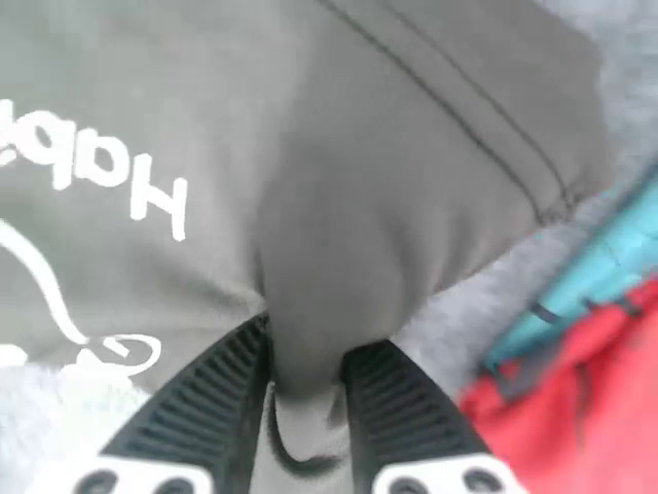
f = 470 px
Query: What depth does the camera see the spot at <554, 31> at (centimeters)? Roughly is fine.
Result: 13
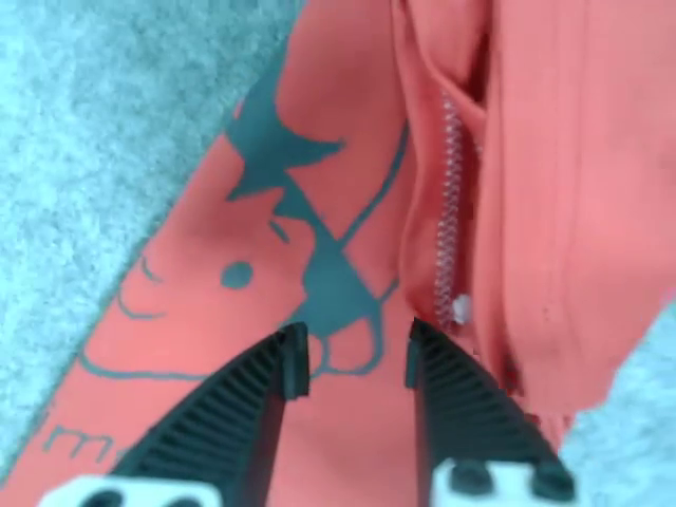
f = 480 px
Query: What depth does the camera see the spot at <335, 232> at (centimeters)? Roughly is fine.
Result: 16
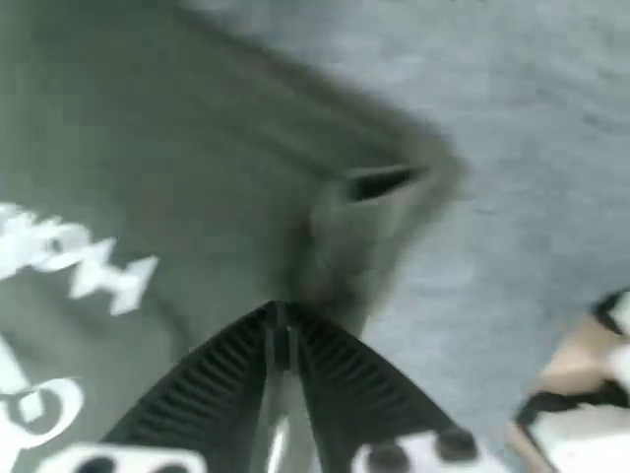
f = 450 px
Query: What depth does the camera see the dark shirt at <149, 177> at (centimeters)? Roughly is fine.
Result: 12
